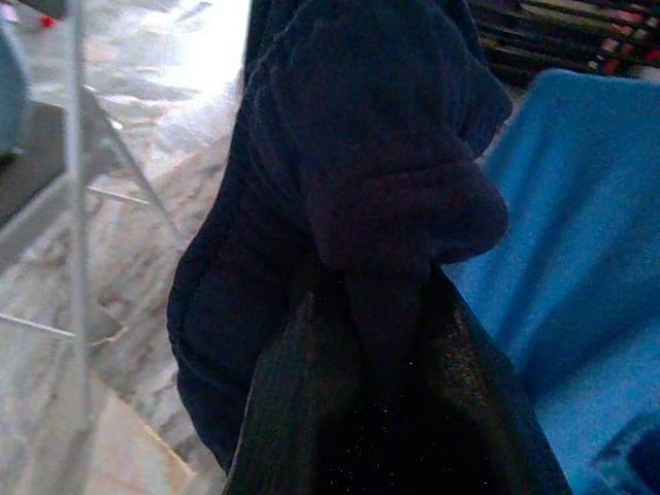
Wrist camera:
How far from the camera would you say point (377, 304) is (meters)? 0.063
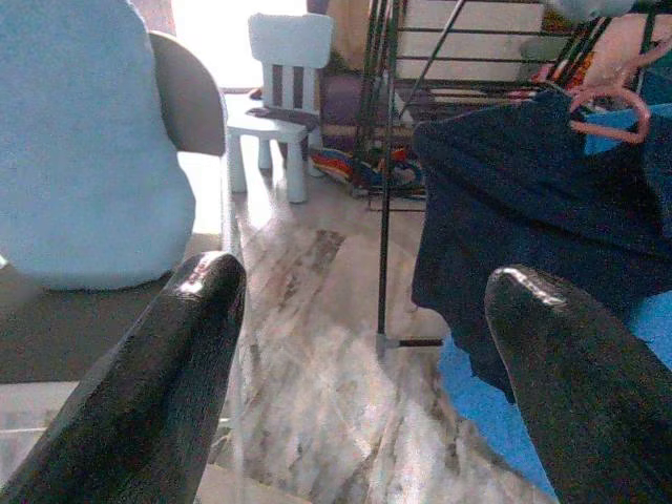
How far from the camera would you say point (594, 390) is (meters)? 0.064
